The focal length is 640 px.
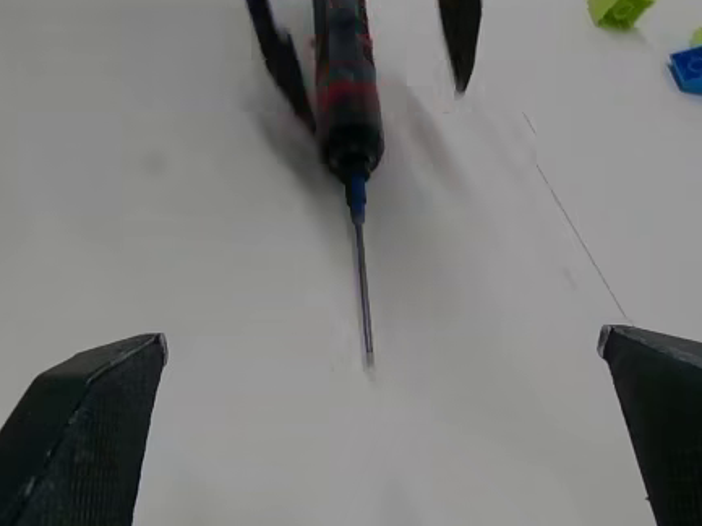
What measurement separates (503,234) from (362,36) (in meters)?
0.130

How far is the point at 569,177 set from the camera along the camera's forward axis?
0.406 meters

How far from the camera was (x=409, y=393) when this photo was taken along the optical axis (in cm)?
28.1

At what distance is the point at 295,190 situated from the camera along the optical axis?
1.044 ft

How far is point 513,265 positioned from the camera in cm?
34.9

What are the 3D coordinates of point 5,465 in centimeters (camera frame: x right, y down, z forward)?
(-3.4, 2.0, 6.0)

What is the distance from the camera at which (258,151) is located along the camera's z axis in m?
0.322

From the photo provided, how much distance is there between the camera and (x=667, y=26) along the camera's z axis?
21.22 inches

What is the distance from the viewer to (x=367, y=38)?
1.099ft

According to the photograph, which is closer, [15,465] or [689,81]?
[15,465]

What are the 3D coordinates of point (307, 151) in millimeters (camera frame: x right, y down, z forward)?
(-23, -57, 334)

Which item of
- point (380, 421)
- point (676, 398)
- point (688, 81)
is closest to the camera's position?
point (676, 398)

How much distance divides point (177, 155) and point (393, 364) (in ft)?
0.464

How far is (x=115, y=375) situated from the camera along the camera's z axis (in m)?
0.079

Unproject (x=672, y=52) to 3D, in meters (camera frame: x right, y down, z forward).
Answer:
(0.255, -0.166, 0.524)

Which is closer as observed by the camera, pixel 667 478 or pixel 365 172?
pixel 667 478

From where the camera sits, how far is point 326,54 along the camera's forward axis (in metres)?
0.323

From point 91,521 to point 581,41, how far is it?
1.641ft

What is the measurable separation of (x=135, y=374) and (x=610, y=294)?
1.079 ft

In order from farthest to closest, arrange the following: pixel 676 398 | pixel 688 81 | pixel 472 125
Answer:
pixel 688 81
pixel 472 125
pixel 676 398

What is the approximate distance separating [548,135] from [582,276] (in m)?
0.105

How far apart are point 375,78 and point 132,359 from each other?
0.264 metres

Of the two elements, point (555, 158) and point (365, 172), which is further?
point (555, 158)
